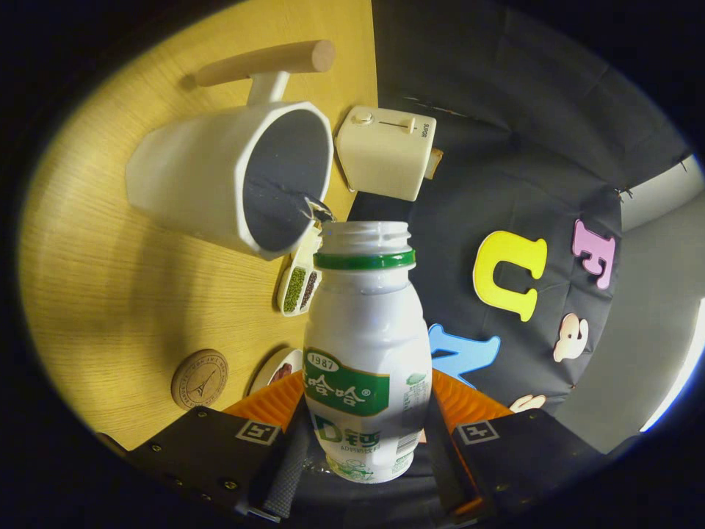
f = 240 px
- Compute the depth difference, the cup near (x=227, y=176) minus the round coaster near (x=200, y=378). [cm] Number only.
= -13.9
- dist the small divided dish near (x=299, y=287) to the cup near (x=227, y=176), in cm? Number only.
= 39.6
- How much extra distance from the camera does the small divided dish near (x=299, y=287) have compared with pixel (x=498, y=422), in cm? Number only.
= 39.1
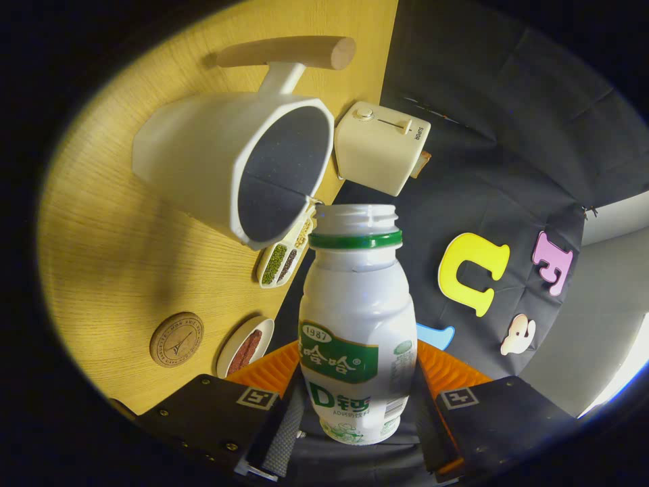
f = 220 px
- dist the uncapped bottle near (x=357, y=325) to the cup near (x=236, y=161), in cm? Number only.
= 8.0
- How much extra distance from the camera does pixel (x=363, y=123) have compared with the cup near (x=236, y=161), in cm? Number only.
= 35.1
